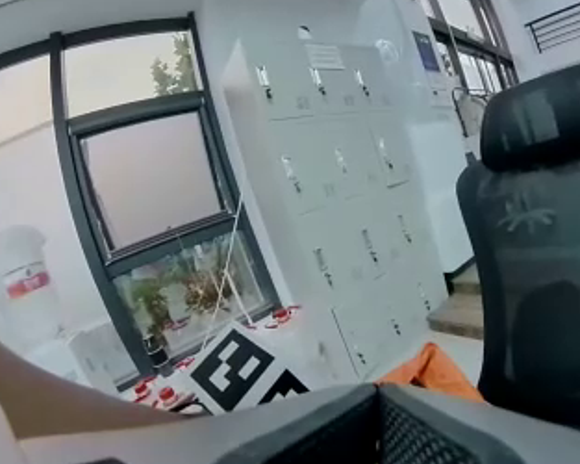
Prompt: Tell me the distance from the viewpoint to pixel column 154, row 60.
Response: 70.8in

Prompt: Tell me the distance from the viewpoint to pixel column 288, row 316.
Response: 58.5in

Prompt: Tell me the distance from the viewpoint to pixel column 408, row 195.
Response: 60.7in

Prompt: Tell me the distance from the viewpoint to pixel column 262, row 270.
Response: 76.8in

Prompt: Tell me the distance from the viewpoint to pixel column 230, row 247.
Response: 76.8in

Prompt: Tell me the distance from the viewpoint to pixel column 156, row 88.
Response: 70.8in

